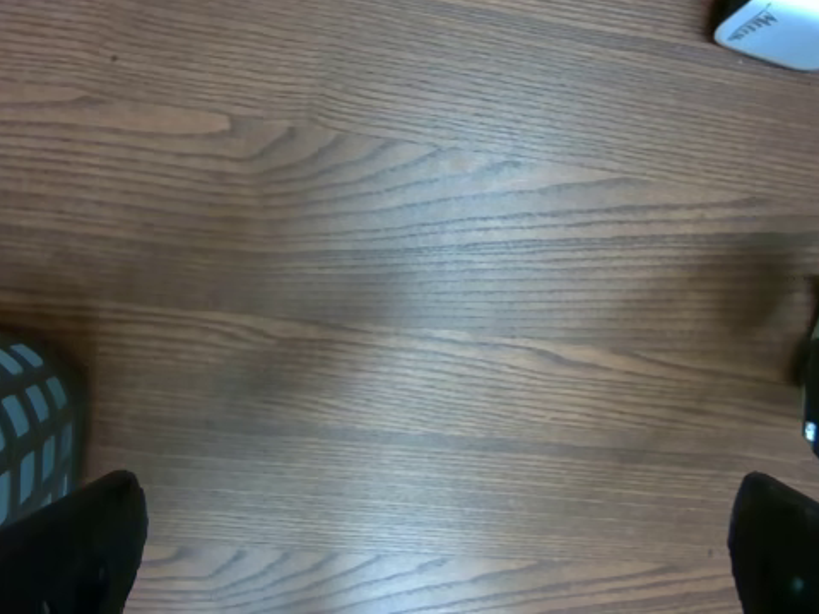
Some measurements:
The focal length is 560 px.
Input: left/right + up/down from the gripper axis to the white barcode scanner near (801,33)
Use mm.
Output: The gripper should go 230 millimeters right and 75 millimeters up.
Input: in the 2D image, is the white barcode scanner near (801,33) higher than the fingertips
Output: Yes.
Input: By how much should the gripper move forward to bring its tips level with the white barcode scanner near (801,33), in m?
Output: Approximately 0.312 meters.
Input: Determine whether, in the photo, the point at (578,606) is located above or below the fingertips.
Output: In the photo, the point at (578,606) is below the fingertips.
